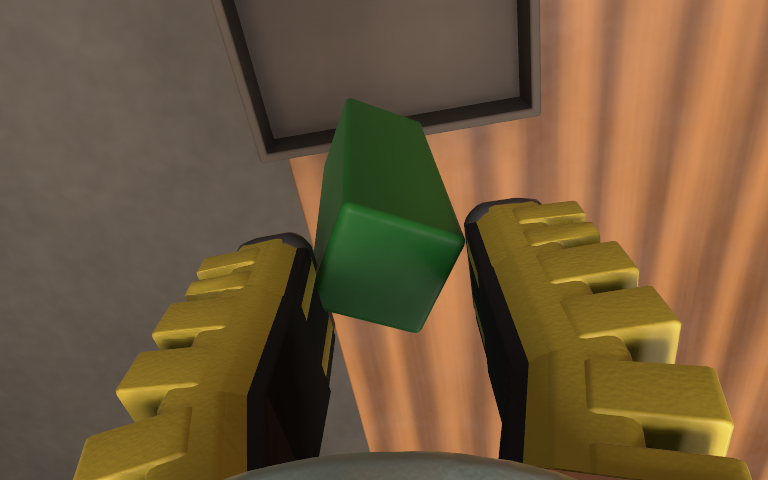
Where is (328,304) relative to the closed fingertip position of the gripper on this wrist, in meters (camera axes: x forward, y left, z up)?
(0.005, 0.016, -0.002)

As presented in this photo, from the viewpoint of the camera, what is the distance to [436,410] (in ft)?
1.634

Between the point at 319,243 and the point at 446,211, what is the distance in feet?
0.112

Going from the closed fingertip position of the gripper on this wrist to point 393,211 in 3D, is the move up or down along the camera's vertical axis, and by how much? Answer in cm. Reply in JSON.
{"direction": "up", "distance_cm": 2.0}

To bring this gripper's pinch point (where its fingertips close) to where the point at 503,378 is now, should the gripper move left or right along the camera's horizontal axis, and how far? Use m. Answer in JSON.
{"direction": "right", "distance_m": 0.017}

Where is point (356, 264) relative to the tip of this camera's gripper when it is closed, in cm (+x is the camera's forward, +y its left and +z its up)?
(-0.1, 0.9, 0.8)

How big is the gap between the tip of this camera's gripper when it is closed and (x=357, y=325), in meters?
0.330

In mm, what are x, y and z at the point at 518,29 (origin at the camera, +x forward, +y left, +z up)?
(316, -83, 131)

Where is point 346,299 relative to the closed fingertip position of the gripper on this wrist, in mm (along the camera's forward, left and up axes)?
(4, 12, 0)

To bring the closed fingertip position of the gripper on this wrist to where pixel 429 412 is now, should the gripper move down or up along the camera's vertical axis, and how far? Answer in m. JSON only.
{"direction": "down", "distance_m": 0.155}

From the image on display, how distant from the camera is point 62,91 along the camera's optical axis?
1175mm

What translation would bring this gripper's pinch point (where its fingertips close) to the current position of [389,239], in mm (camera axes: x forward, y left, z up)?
(-4, 2, 14)

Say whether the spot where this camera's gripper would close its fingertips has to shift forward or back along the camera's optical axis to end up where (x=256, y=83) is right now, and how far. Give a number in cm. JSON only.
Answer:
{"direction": "forward", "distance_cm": 20.7}

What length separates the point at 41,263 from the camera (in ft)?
4.613

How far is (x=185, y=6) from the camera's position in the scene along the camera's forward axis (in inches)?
43.11

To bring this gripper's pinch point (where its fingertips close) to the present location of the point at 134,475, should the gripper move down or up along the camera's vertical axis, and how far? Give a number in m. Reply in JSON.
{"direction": "down", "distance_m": 0.018}

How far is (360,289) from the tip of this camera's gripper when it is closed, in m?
0.009

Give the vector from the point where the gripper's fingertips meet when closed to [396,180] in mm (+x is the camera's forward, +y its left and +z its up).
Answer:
(14, 0, 29)

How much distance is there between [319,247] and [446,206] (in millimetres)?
34

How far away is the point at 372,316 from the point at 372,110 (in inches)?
3.38
